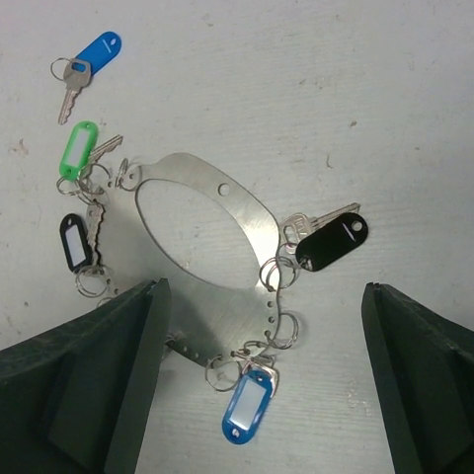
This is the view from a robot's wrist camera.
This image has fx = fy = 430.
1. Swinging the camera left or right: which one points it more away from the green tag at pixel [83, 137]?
right
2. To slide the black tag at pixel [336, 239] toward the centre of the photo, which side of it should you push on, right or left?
right
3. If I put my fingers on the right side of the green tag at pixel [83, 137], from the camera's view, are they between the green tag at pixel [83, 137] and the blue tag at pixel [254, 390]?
yes
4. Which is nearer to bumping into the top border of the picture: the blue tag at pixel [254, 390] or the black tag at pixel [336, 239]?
the black tag
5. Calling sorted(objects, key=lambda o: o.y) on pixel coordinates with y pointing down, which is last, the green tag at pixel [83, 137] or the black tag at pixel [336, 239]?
the black tag
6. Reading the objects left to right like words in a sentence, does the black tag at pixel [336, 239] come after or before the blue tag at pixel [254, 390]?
after
